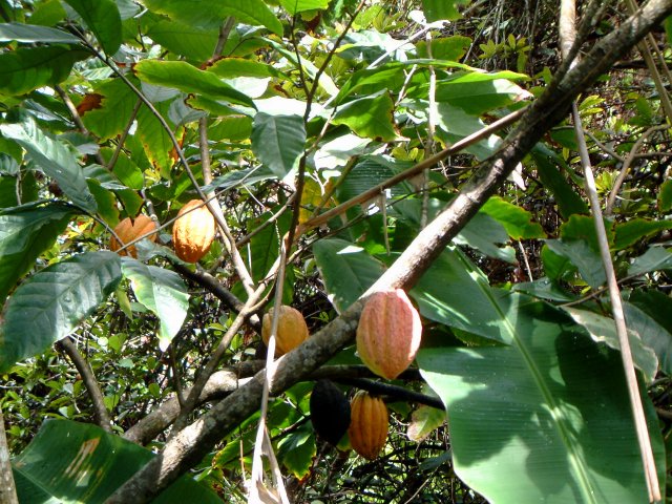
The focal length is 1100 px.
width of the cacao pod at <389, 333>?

roughly 0.11 meters

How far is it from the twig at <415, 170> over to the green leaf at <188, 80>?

About 0.44 meters.

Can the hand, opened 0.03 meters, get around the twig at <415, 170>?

yes

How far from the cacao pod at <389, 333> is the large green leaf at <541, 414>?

They're about 0.33 meters apart.

